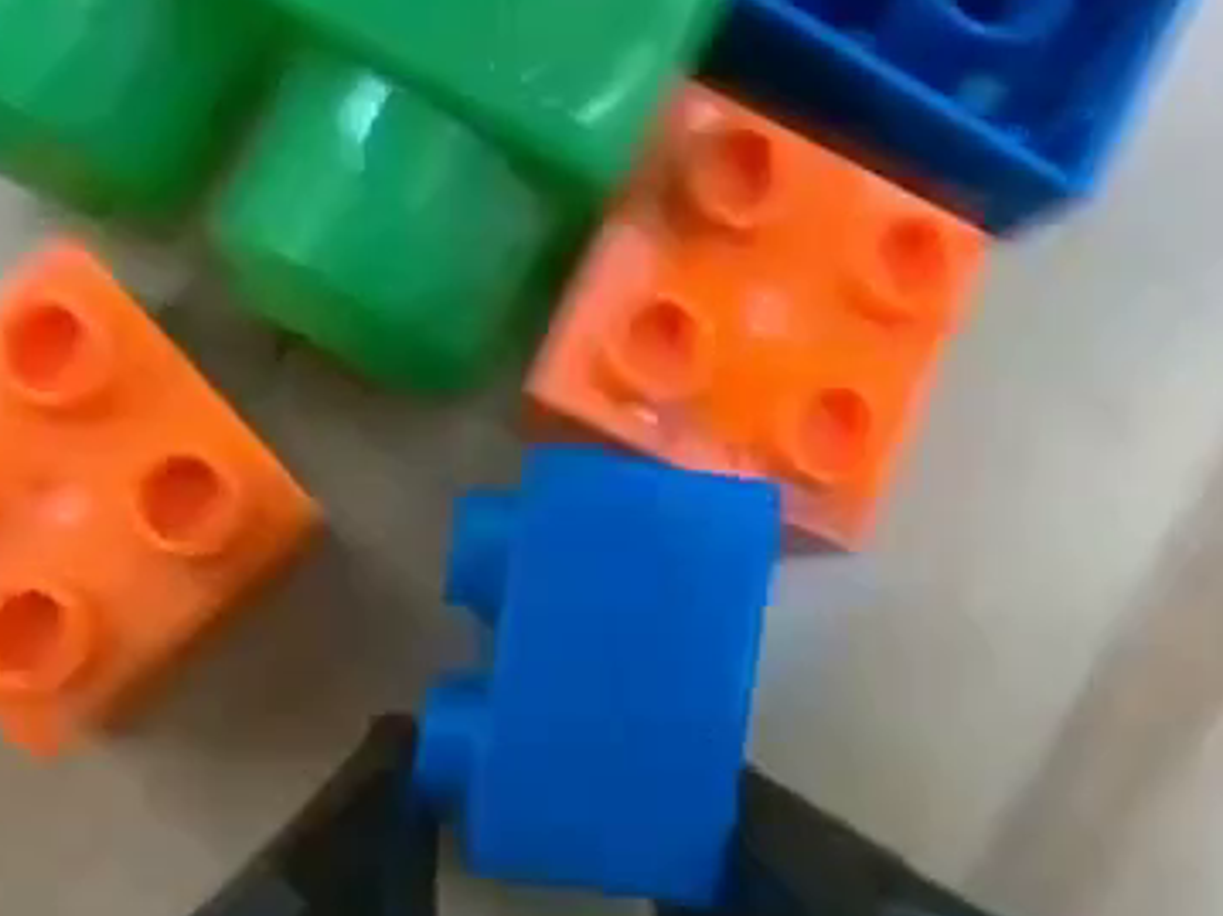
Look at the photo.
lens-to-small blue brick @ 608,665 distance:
7.7 centimetres.
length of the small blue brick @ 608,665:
3.0 centimetres.
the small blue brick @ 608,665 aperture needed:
1.9 centimetres.
